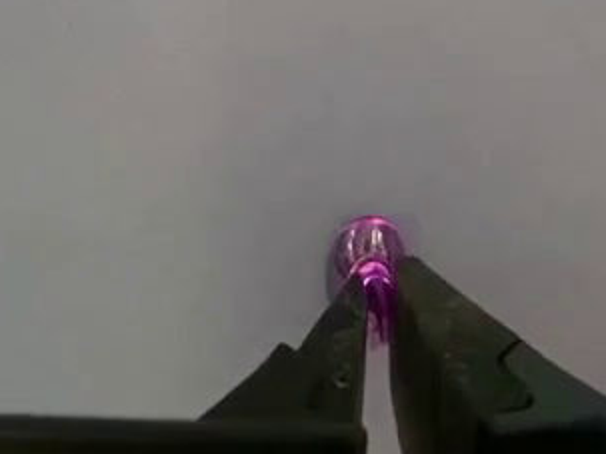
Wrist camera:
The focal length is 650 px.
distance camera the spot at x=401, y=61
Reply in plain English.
Measured from the camera, the spot at x=401, y=61 is 11.2 cm away.

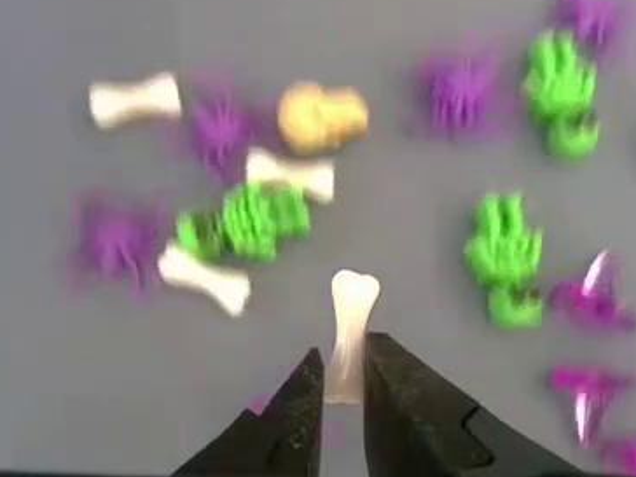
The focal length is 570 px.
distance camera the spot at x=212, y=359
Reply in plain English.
Measured from the camera, the spot at x=212, y=359 is 14.7 cm away.

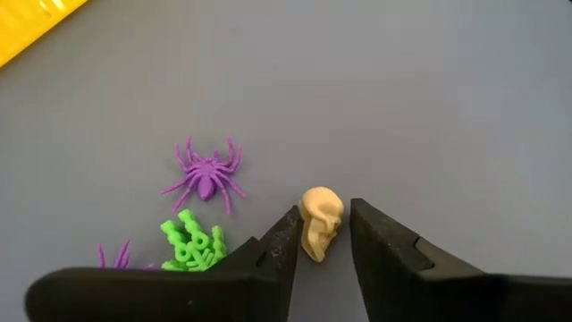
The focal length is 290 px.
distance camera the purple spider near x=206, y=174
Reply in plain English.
Measured from the camera, the purple spider near x=206, y=174 is 10.8 cm away.

